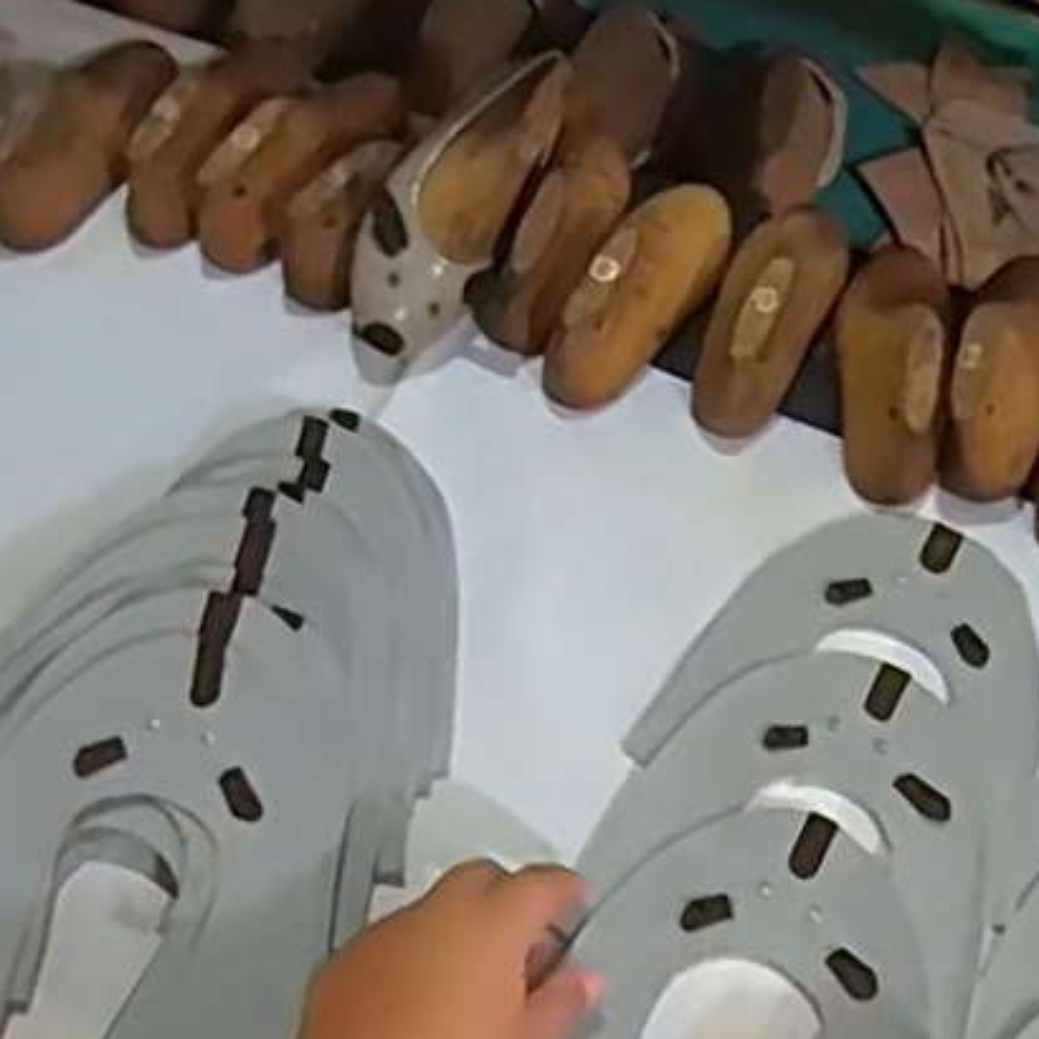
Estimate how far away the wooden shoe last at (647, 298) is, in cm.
67.0
